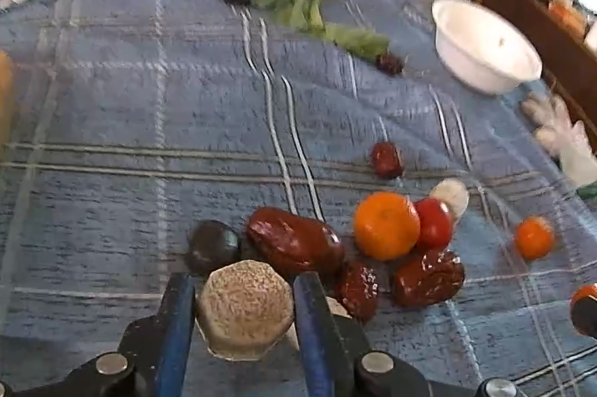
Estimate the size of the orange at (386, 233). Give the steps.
True span ≈ 3.5 cm
Edges: (386, 191), (386, 260)
Span in the image = 260 - 191 = 69 px
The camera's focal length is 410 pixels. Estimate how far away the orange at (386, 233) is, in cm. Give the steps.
Distance from the camera = focal length · true span / span in the image = 410 · 3.5 / 69 = 20.8 cm
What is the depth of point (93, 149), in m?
0.213
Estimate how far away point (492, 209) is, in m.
0.262
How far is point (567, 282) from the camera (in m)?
0.233
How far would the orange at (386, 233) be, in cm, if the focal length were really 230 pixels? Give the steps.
Distance from the camera = focal length · true span / span in the image = 230 · 3.5 / 69 = 11.7 cm
